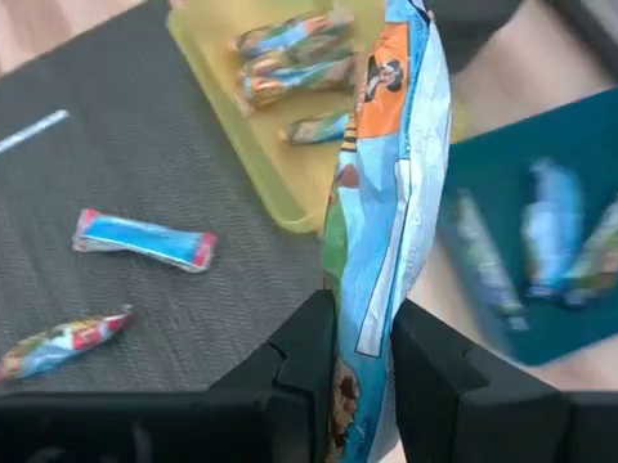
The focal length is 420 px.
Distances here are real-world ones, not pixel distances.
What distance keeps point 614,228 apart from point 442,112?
1.166 ft

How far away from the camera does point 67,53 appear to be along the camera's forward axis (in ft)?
1.59

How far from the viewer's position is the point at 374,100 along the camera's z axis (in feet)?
0.34

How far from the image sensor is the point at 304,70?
17.01 inches

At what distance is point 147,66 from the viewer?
471 millimetres

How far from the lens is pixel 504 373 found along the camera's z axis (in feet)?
0.21

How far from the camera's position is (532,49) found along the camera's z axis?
443mm

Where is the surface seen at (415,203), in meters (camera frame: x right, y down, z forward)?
(0.024, -0.006, 0.093)

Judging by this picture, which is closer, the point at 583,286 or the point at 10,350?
the point at 583,286

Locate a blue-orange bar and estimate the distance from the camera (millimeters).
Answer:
(384,193), 95 millimeters

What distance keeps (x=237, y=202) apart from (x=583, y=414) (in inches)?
15.75

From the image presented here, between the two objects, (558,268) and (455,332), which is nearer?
(455,332)

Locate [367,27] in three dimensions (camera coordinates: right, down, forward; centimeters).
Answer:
(6.2, -21.6, 44.0)

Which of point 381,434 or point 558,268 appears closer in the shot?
point 381,434

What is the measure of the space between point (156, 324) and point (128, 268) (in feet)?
0.21

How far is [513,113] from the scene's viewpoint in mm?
425

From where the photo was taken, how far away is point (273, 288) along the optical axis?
395mm

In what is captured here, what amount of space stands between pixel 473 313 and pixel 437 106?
1.048 ft
